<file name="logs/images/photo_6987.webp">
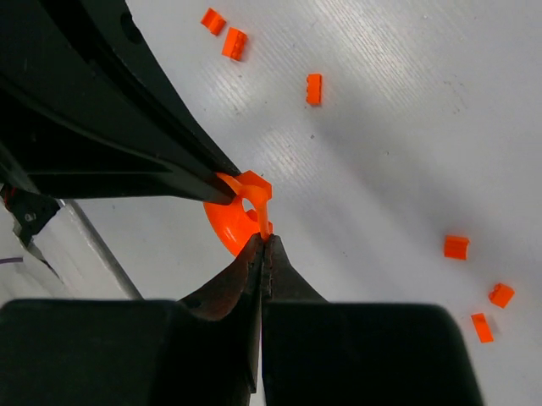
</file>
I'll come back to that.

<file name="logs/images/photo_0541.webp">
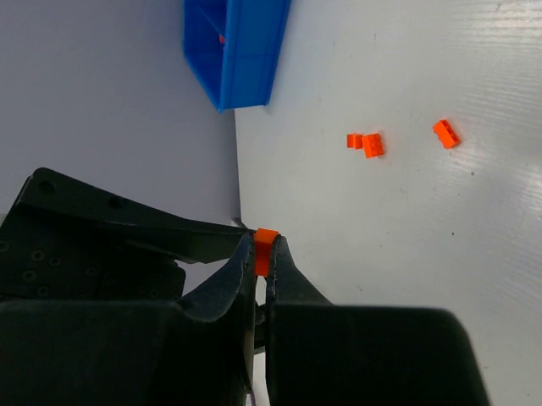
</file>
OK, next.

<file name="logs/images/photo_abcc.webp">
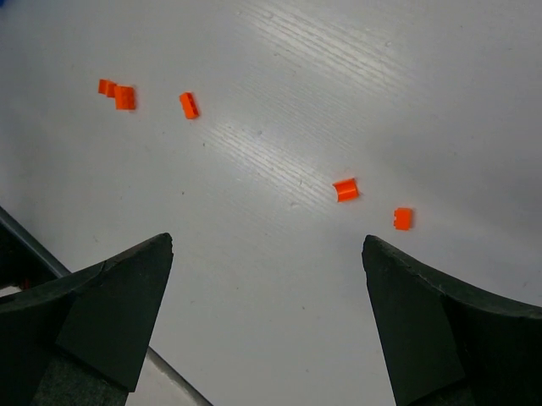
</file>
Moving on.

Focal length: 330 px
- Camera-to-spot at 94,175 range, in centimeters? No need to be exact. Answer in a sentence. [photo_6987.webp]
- The spot at 94,175 appears at a camera distance of 14 cm.
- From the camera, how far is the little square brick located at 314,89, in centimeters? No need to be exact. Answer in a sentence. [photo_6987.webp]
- The little square brick located at 314,89 lies at roughly 28 cm from the camera.
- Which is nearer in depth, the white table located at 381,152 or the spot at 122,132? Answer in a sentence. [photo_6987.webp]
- Looking at the white table located at 381,152 and the spot at 122,132, what sits nearer the lens is the spot at 122,132.
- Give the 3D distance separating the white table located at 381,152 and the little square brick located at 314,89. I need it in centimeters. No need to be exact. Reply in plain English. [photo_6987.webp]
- Straight-line distance, the white table located at 381,152 to the little square brick located at 314,89: 8 cm.
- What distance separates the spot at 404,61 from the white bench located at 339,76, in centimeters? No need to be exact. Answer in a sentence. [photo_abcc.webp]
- The Euclidean distance from the spot at 404,61 to the white bench located at 339,76 measures 5 cm.
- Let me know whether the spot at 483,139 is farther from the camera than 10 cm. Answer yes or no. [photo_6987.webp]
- Yes
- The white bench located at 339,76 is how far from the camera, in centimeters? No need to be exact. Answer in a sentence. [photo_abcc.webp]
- The camera sees the white bench located at 339,76 at a depth of 26 cm.
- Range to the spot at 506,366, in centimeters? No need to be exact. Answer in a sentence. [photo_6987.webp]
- In camera coordinates, the spot at 506,366 has a depth of 27 cm.
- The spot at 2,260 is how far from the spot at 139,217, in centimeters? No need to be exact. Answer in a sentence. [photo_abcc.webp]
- A string stretched from the spot at 139,217 to the spot at 2,260 would measure 27 cm.
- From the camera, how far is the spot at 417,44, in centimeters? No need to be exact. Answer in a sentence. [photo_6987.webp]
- In camera coordinates, the spot at 417,44 has a depth of 25 cm.
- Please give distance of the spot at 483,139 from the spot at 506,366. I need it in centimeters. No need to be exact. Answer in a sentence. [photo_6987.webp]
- The vector from the spot at 483,139 to the spot at 506,366 has a length of 18 cm.
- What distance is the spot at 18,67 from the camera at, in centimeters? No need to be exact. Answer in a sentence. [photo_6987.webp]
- The image puts the spot at 18,67 at a depth of 7 cm.
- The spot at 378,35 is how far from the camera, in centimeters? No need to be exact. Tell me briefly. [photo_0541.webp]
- The depth of the spot at 378,35 is 32 cm.
